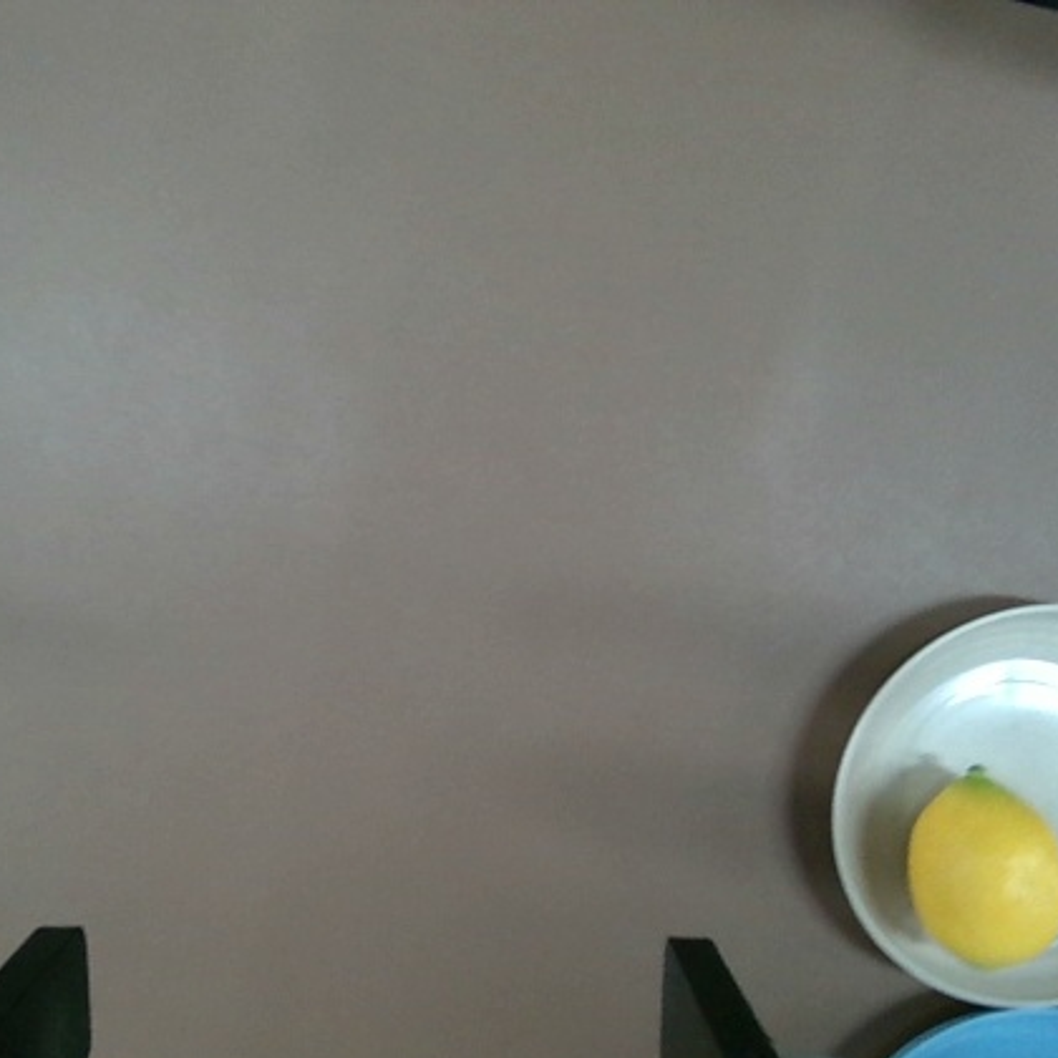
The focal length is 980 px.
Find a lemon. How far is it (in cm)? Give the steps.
Position in the image: (988, 875)
Opposite edges: (929, 934), (1045, 818)
Size in pixels = sqrt((1045 - 929)^2 + (934 - 818)^2) = 164 px
Real size ≈ 7.3 cm
Distance = focal length * real size / size in pixels = 980 * 7.3 / 164 = 43.6 cm
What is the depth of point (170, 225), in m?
0.45
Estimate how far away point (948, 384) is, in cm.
46.2
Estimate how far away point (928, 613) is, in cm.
47.5
